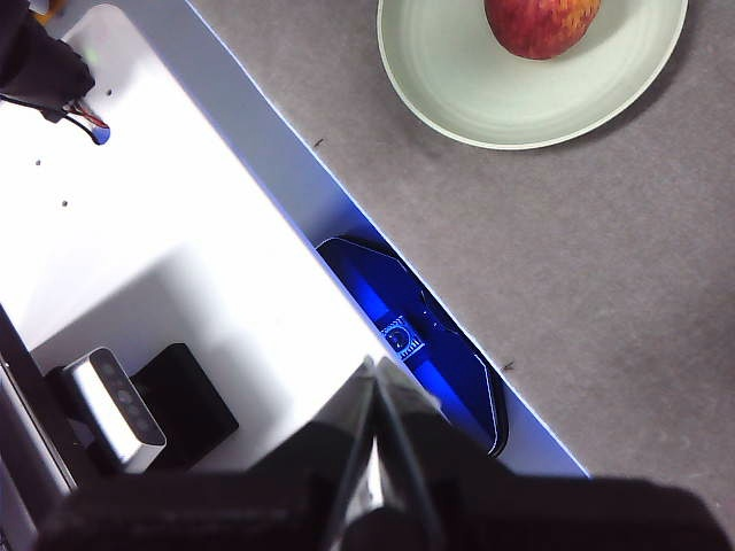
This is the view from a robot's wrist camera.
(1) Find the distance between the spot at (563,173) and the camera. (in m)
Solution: That's 0.357 m.
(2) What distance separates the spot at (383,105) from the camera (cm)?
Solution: I'd say 39.4 cm.
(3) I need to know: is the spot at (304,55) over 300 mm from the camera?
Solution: Yes
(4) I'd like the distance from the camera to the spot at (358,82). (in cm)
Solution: It's roughly 40.0 cm from the lens.
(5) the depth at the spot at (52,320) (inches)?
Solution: I'd say 17.3 in.
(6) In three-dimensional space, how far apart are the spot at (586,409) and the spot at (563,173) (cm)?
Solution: Looks like 15.8 cm.
